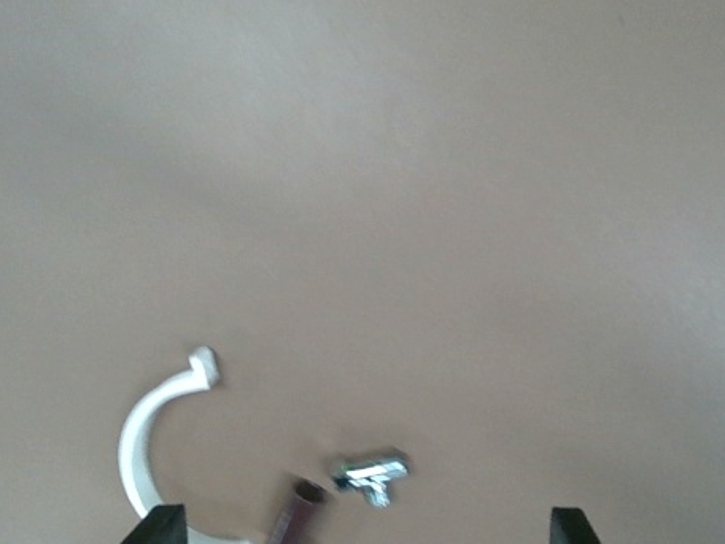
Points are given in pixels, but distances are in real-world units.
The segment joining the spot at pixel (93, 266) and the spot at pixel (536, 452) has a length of 0.395 m.
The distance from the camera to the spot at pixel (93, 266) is 0.528 m.
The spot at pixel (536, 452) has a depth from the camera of 0.480 m.
